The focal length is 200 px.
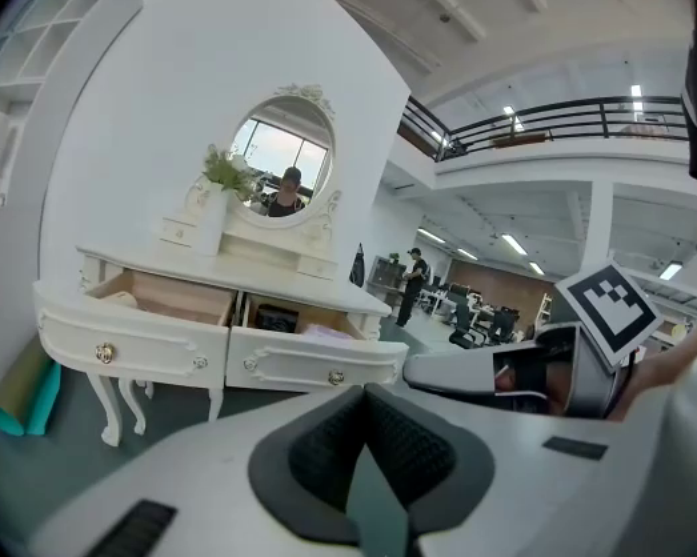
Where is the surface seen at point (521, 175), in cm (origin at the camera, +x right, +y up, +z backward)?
(202.7, 124.4, -175.0)

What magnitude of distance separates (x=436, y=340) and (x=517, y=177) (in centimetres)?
289.8

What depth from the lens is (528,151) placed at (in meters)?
1.607

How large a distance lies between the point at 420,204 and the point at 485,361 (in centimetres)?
481.6

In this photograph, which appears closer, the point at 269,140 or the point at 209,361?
the point at 209,361

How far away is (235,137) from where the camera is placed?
69.0cm

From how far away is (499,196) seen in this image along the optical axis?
104.52 inches

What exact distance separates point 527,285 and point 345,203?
614.9 centimetres

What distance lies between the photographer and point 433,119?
9.243 feet

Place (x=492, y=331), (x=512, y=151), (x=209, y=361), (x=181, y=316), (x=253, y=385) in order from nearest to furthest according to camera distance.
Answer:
(x=209, y=361)
(x=253, y=385)
(x=181, y=316)
(x=512, y=151)
(x=492, y=331)

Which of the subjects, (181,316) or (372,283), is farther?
(372,283)

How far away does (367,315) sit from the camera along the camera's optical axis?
26.36 inches

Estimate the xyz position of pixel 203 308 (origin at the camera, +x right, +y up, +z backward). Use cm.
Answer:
(-40.2, -8.1, -49.2)

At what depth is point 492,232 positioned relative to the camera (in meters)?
3.975

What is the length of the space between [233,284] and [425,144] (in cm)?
372.6

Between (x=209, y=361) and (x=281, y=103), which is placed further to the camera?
(x=281, y=103)

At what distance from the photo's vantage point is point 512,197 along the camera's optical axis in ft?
8.102

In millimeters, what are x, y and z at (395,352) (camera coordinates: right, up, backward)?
(103, -166, -427)

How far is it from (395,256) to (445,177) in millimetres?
1853

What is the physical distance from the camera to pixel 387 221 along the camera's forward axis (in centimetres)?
396.3

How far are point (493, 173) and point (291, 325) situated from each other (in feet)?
9.723

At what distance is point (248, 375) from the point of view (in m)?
0.324

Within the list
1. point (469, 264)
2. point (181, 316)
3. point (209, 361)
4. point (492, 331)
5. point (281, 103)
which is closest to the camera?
point (209, 361)
